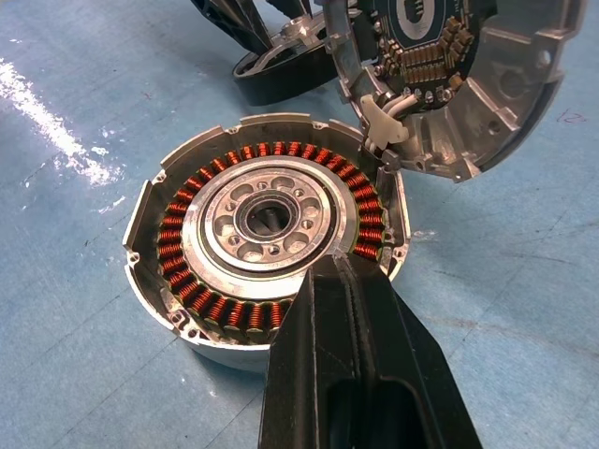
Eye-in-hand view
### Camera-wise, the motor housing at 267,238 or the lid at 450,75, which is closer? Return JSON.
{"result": "lid"}

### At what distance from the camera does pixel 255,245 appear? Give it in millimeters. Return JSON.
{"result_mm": 126}

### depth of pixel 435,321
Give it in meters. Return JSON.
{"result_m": 0.133}

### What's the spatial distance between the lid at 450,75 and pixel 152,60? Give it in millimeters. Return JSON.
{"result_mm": 216}

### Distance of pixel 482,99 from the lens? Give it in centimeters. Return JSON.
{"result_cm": 8.4}

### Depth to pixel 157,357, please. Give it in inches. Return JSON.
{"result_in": 5.4}

